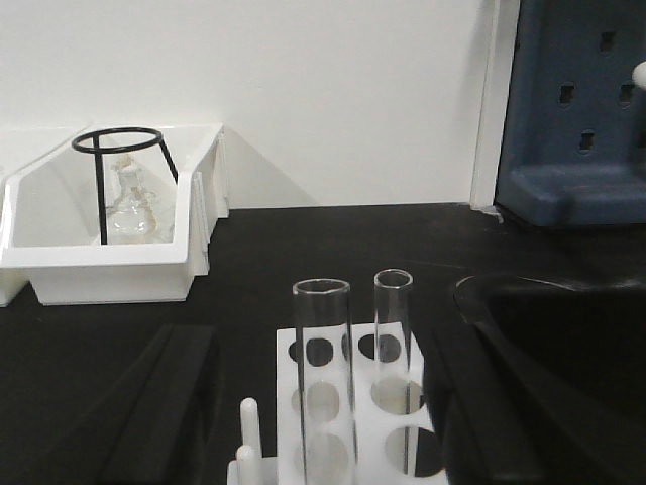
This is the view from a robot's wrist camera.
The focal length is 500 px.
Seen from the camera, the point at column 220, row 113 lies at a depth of 59.7 centimetres.
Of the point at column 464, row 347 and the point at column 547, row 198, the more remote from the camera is the point at column 547, row 198.
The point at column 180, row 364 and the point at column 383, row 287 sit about 11.3 centimetres from each other.
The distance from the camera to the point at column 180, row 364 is 9.3 centimetres.
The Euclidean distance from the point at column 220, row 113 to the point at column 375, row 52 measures 19.5 centimetres.
